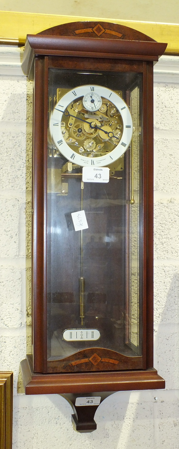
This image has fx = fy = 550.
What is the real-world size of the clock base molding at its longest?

10.7 in

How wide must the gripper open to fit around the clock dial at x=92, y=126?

6.5 in

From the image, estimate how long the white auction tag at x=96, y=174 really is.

2.1 in

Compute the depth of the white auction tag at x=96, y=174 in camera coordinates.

43.2 in

